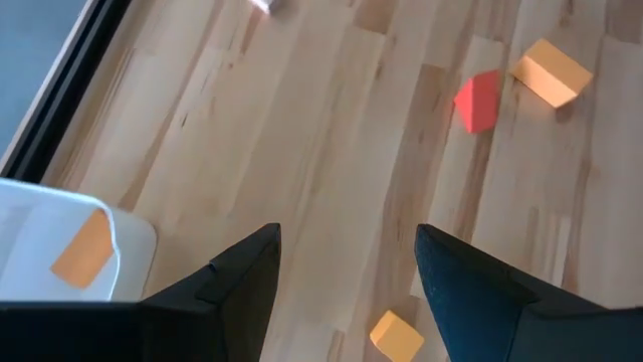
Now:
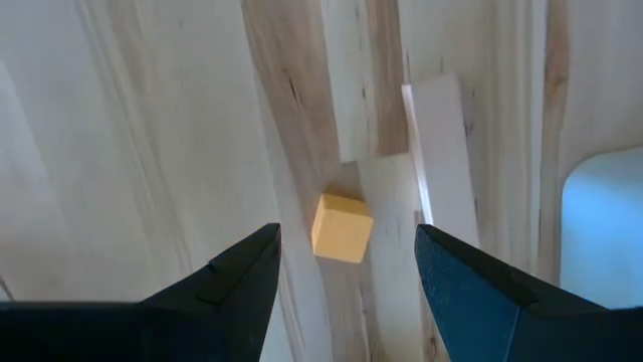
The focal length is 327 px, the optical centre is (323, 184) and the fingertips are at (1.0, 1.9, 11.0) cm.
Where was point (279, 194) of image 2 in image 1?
[358, 303]
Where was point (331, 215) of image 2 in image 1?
[395, 323]
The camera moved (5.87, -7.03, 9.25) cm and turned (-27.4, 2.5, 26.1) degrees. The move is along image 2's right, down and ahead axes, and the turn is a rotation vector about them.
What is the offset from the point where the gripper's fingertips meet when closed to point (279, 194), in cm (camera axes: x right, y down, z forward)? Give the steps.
Same point in image 1: (358, 303)
Lens distortion: small
Corrected for the turn = (358, 303) rotated by (27.4, -2.5, -26.1) degrees = (355, 124)
Disparity in x = 355 - 279 = 76 px
Pixels from centre = 355 - 323 = 32 px
Depth = (focal length · move right - pixels from centre · move ahead) / disparity = (327 · 5.87 - 32 · 9.25) / 76 = (1919.49 - 296) / 76 = 1623.49 / 76 = 21.4 cm
Right of the camera = (x - centre x) · depth / focal length = (279 - 323) · 21.4 / 327 = -2.9 cm
Down from the camera = (y - centre y) · depth / focal length = (194 - 184) · 21.4 / 327 = 0.7 cm
Offset = (right, down, depth) - fingertips = (-2.9, 0.7, 21.4) - (1.0, 1.9, 11.0) = (-3.9, -1.2, 10.4) cm
Between the fingers? no
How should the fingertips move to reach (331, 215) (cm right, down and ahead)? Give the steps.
Same point in image 1: (395, 323)
Lens distortion: small
Corrected for the turn = (395, 323) rotated by (27.4, -2.5, -26.1) degrees = (393, 125)
Disparity in y = 125 - 215 = -90 px
Pixels from centre = 125 - 184 = -59 px
Depth = (focal length · move down - pixels from centre · move ahead) / disparity = (327 · (-7.03) - (-59) · 9.25) / (-90) = (-2298.81 - (-545.75)) / (-90) = -1753.06 / (-90) = 19.5 cm
Right of the camera = (x - centre x) · depth / focal length = (331 - 323) · 19.5 / 327 = 0.5 cm
Down from the camera = (y - centre y) · depth / focal length = (215 - 184) · 19.5 / 327 = 1.8 cm
Offset = (right, down, depth) - fingertips = (0.5, 1.8, 19.5) - (1.0, 1.9, 11.0) = (-0.5, -0.1, 8.5) cm
Between the fingers? no
